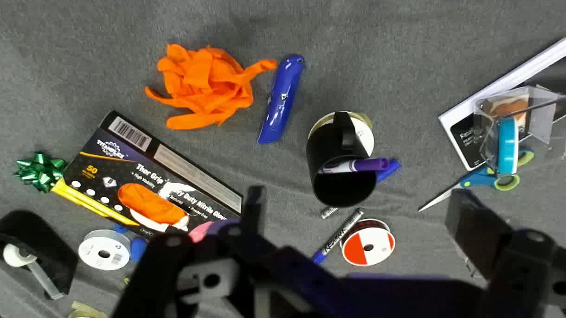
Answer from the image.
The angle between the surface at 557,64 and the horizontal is 3°.
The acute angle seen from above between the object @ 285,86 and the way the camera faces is 21°.
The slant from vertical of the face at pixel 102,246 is 87°.
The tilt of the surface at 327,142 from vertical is 3°.
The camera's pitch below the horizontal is 58°.
